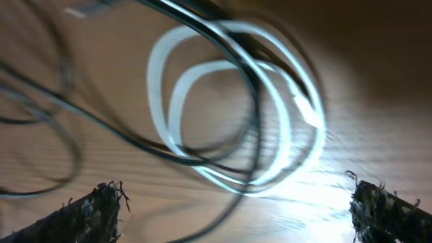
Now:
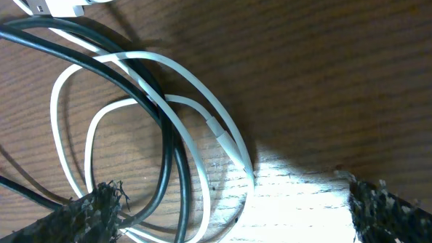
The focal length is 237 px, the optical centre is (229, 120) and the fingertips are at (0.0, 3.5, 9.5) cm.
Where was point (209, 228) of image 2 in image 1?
[273, 171]
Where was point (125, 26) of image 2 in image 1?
out of view
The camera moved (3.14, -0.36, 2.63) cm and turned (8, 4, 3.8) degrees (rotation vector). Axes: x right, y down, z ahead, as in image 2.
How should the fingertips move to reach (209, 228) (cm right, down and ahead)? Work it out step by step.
In image 1: (273, 171)
Lens distortion: small
With the camera's turn undone = (273, 171) rotated by (-8, -4, -3.8) degrees = (262, 204)
Disparity in x = 262 - 209 = 53 px
Pixels from centre = 262 - 229 = 33 px
Depth = (focal length * move right - pixels from centre * move ahead) / disparity = (237 * 3.14 - 33 * 2.63) / 53 = (744.18 - 86.79) / 53 = 657.39 / 53 = 12.4 cm
Right of the camera = (x - centre x) * depth / focal length = (209 - 229) * 12.4 / 237 = -1.0 cm
Down from the camera = (y - centre y) * depth / focal length = (228 - 120) * 12.4 / 237 = 5.7 cm
Offset = (right, down, depth) - fingertips = (-1.0, 5.7, 12.4) - (0.0, 3.5, 9.5) = (-1.0, 2.2, 2.9) cm
Between the fingers? no
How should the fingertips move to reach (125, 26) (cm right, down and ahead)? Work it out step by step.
In image 1: out of view, so can't triangulate
Depth: about 10.6 cm
Right of the camera = (x - centre x) * depth / focal length = (125 - 229) * 10.6 / 237 = -4.7 cm
Down from the camera = (y - centre y) * depth / focal length = (26 - 120) * 10.6 / 237 = -4.2 cm
Offset = (right, down, depth) - fingertips = (-4.7, -4.2, 10.6) - (0.0, 3.5, 9.5) = (-4.7, -7.7, 1.1) cm
Between the fingers? no
